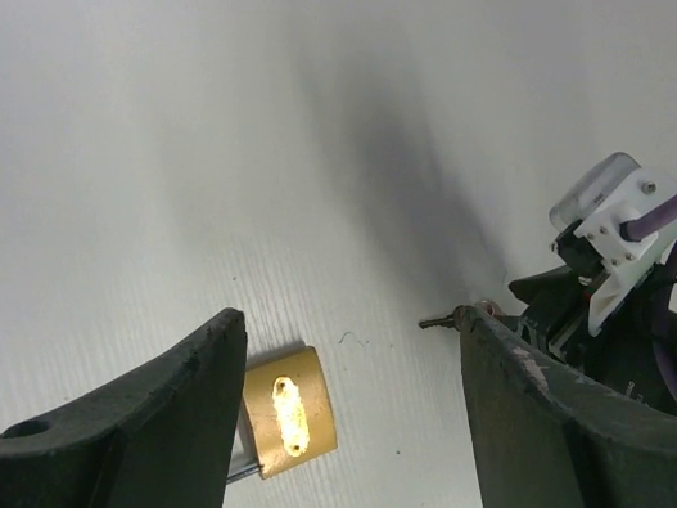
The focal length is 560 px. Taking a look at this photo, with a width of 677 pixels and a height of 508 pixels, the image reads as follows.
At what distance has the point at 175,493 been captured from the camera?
0.301ft

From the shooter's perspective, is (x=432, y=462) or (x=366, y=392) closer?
(x=366, y=392)

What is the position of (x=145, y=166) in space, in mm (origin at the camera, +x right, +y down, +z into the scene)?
(-104, -48, 305)

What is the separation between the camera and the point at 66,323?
11.43 inches

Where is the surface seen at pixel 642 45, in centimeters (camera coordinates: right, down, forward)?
(26.7, -18.3, 47.2)

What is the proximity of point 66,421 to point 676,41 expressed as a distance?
0.58 m

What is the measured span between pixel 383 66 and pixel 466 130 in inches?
3.06

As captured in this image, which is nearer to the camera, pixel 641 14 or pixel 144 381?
pixel 144 381

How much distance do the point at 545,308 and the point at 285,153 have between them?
0.17 meters

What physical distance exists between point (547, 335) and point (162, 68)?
0.814ft

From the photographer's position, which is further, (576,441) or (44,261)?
(44,261)

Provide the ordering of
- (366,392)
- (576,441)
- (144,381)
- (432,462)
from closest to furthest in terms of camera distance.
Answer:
(576,441) < (144,381) < (366,392) < (432,462)

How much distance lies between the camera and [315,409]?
33.3cm

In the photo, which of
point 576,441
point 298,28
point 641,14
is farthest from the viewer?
point 641,14

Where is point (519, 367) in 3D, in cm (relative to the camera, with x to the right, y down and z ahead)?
(3.3, 2.1, 10.0)

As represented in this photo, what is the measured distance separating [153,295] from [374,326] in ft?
0.46

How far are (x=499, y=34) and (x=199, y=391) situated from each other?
382 mm

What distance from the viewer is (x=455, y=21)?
15.26 inches

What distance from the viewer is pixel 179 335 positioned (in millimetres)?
315

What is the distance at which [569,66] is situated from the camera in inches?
17.11

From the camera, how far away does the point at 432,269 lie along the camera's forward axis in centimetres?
38.5

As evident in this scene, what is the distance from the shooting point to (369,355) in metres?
0.36

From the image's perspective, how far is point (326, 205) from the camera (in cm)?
35.0
